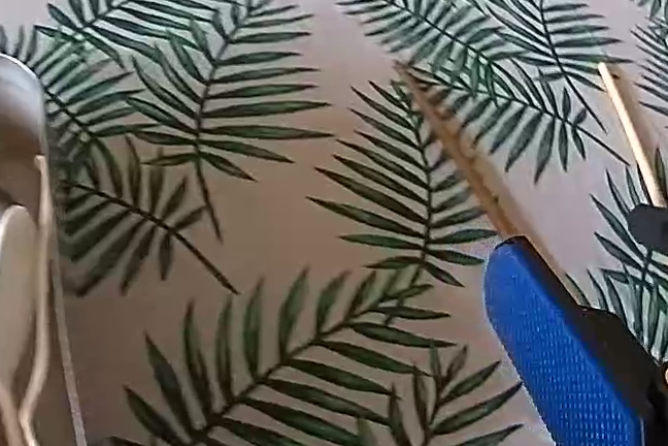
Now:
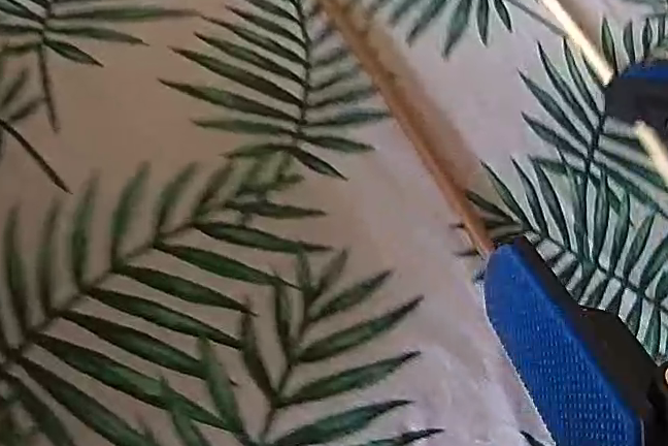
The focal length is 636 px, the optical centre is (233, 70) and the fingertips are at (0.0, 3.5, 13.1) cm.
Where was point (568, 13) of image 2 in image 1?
[630, 145]
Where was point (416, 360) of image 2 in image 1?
[519, 431]
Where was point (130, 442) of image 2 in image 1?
out of view
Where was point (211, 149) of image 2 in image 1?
[357, 260]
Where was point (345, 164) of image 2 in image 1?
[463, 275]
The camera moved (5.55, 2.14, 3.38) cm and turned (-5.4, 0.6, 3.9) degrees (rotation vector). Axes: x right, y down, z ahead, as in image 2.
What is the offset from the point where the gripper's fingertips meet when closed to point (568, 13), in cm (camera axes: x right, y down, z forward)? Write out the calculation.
In image 1: (630, 145)
Lens distortion: too large to triangulate
Estimated depth: about 24.7 cm
Right of the camera: about 14.5 cm
Down from the camera: about -2.4 cm
From the fingertips = (right, down, depth) - fingertips = (14.5, -2.4, 24.7) - (0.0, 3.5, 13.1) = (14.5, -5.9, 11.6) cm
Between the fingers? no
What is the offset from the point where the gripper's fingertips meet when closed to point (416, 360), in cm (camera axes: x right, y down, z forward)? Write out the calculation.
In image 1: (519, 431)
Lens distortion: too large to triangulate
Estimated depth: about 15.7 cm
Right of the camera: about 5.1 cm
Down from the camera: about 8.0 cm
From the fingertips = (right, down, depth) - fingertips = (5.1, 8.0, 15.7) - (0.0, 3.5, 13.1) = (5.1, 4.5, 2.6) cm
Between the fingers? no
